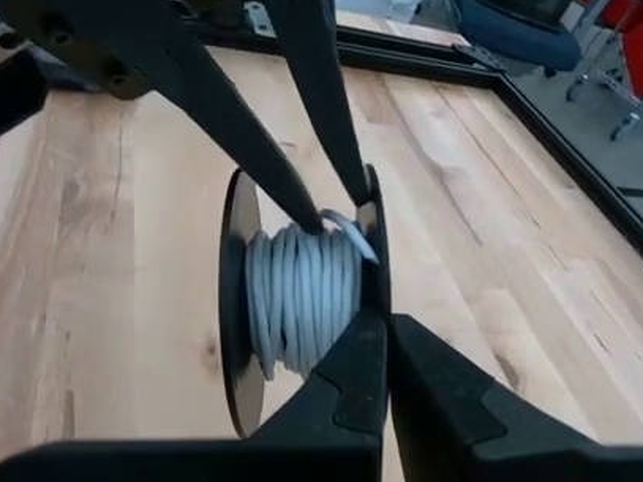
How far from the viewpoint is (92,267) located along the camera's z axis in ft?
0.996

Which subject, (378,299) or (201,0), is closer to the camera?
(378,299)

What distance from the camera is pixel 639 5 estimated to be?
2788 mm

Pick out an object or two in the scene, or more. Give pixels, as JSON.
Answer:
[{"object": "cord", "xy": [300, 293]}]

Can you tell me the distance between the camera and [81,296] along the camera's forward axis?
0.944 ft

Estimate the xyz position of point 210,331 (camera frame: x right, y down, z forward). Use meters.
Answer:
(-0.063, 0.051, 0.293)

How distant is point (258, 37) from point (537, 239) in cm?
35.8

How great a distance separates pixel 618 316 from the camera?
402mm

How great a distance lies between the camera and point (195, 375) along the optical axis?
27.1 cm

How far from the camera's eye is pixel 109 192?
0.353 m

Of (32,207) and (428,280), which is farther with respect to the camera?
(428,280)

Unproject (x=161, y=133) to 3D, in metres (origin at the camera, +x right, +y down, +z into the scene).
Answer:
(-0.128, -0.086, 0.416)

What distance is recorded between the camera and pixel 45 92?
158 mm

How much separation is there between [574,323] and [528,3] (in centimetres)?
213.9

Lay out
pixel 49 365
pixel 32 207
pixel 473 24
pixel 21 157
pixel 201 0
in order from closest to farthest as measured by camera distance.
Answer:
pixel 201 0 < pixel 49 365 < pixel 32 207 < pixel 21 157 < pixel 473 24

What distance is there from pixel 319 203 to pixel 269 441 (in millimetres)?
371

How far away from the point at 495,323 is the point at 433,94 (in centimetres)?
34.9

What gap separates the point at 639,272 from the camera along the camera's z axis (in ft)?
1.499
